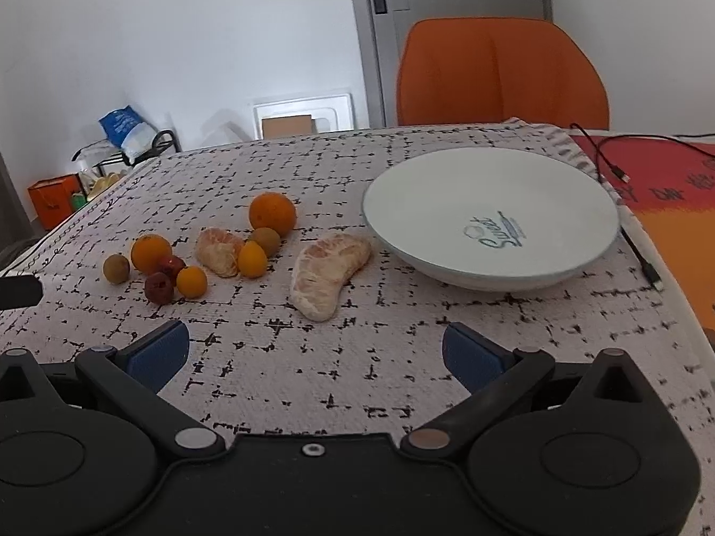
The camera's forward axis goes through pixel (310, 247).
- Relative to the camera, what is the 3D location of the peeled pink pomelo segment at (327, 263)? Give three values in metres along the axes x right, y down, z forward.
= (0.010, 0.024, 0.290)
